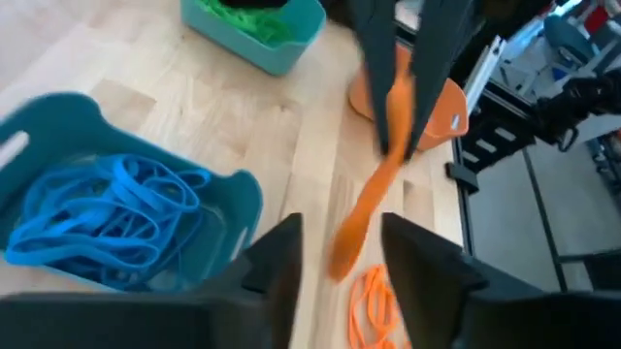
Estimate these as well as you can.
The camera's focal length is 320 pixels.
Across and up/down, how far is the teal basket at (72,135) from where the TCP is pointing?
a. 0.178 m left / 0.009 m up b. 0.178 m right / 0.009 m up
a
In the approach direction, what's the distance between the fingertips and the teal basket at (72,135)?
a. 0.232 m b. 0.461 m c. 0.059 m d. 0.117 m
d
